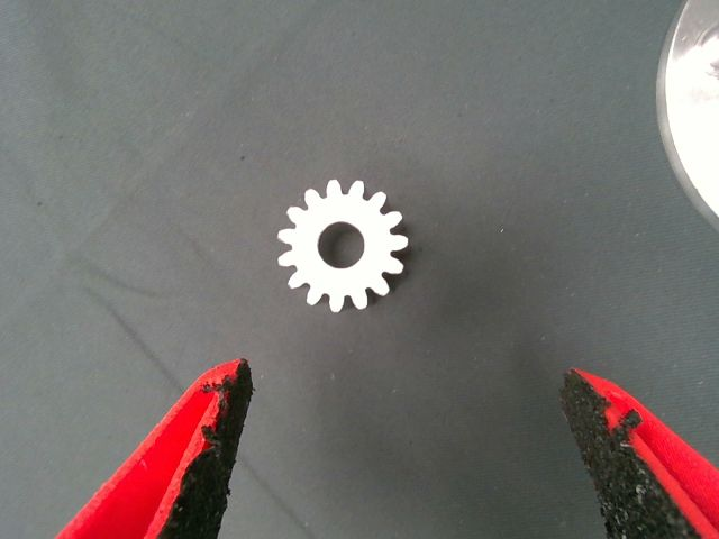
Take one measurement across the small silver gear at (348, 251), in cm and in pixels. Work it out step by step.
Actual size ≈ 3.7 cm
Endpoints: (307, 210), (388, 291)
Size in pixels = √((388 - 307)² + (291 - 210)²) = 115 px
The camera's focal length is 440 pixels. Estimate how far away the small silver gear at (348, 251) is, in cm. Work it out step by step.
Depth = focal length × actual size / size in pixels = 440 × 3.7 / 115 = 14.2 cm
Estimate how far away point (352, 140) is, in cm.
16.5
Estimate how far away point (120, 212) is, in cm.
17.5
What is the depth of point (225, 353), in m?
0.17
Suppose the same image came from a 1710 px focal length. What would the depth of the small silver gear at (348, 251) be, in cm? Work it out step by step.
Depth = focal length × actual size / size in pixels = 1710 × 3.7 / 115 = 55.0 cm
